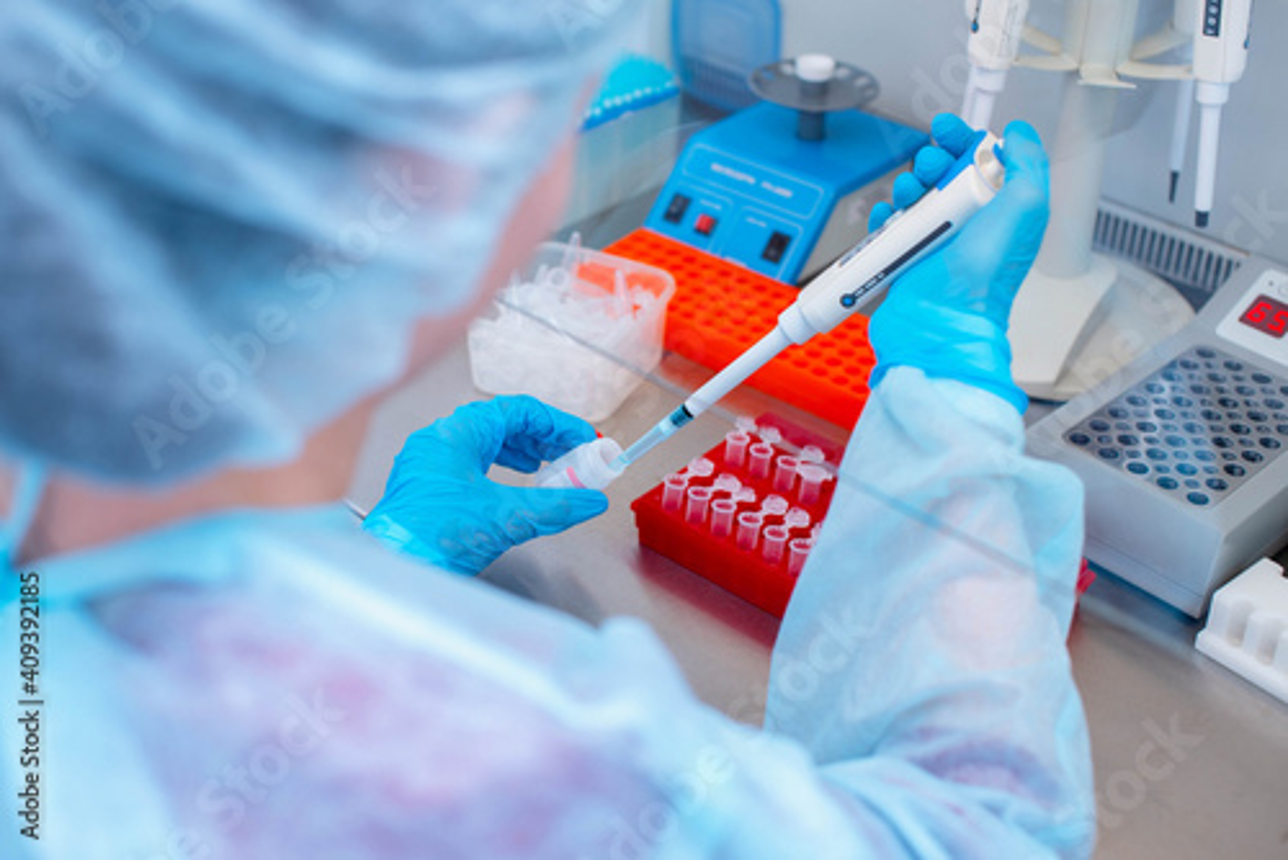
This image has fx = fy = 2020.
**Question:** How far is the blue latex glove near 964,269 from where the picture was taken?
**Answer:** 96.7 cm

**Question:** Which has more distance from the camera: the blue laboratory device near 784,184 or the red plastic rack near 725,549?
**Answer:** the blue laboratory device

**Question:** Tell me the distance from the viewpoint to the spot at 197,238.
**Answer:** 67.2 cm

